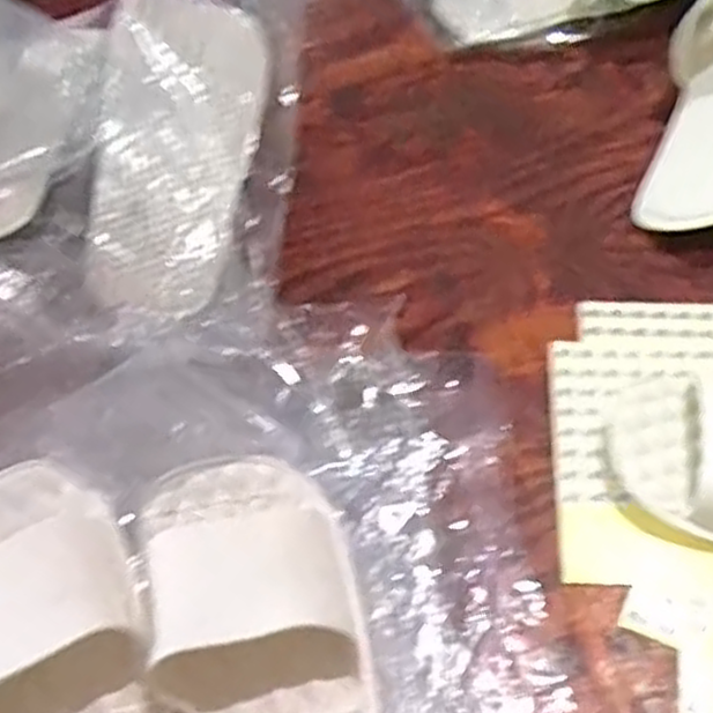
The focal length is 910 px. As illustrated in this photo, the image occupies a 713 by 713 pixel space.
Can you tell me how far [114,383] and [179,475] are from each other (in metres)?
0.06

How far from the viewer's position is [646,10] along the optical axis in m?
0.71

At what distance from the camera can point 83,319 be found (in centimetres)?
56.3

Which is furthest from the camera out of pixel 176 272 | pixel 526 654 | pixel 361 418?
pixel 176 272

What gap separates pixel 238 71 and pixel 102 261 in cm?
15.8

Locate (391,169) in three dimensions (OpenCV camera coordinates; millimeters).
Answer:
(26, -130, 664)

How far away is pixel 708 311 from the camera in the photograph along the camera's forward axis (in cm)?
56.2

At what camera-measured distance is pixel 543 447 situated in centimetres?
51.1

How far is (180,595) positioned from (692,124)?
1.514 ft

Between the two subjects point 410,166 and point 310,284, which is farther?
point 410,166

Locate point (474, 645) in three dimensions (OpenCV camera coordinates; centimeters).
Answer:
(5.9, 14.4, 44.1)

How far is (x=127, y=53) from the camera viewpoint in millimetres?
623

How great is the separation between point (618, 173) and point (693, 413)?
0.730 ft

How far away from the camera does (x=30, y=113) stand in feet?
1.92

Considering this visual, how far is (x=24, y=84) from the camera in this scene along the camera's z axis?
1.900 feet

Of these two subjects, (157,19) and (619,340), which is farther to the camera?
(157,19)

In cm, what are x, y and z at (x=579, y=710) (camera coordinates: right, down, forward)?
(10.7, 17.0, 41.7)

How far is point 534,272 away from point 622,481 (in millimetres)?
169

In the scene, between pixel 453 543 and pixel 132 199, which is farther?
pixel 132 199

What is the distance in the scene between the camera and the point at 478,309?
574 millimetres

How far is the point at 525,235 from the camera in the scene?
2.014ft

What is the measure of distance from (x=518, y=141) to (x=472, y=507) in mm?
307

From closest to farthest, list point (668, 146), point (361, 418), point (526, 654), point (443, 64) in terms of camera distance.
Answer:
1. point (526, 654)
2. point (361, 418)
3. point (668, 146)
4. point (443, 64)
